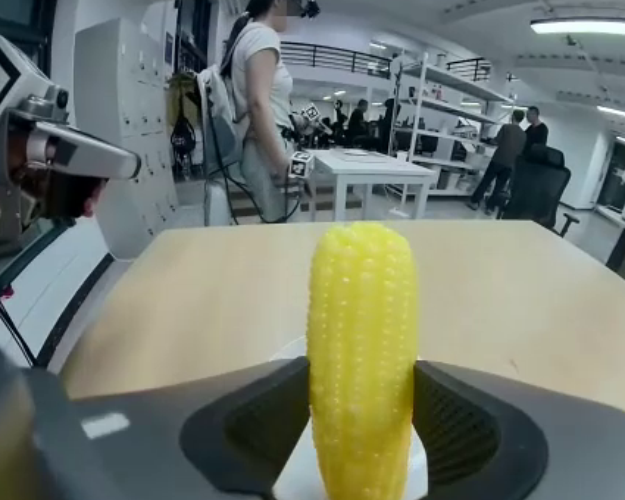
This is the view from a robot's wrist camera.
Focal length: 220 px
yellow corn cob (x, y) = [361, 355]
